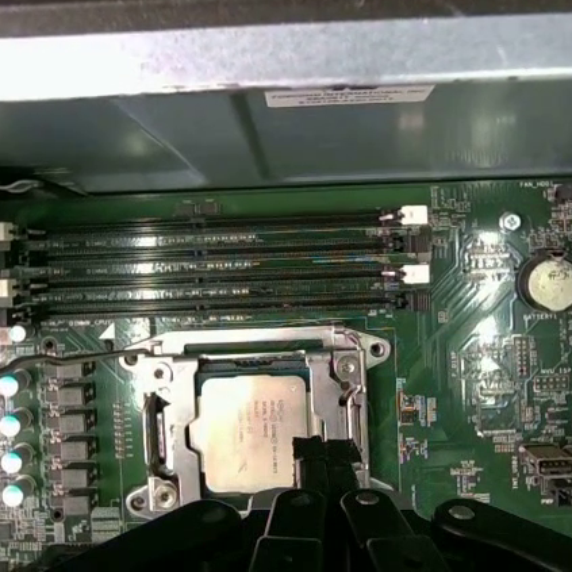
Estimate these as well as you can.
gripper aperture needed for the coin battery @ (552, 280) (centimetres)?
Around 2.3 centimetres, I'd say.
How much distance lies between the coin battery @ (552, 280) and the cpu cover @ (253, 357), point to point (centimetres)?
~11.5 centimetres
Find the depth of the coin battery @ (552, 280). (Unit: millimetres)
Approximately 197 millimetres.
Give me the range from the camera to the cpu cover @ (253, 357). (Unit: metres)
Depth: 0.201 metres.
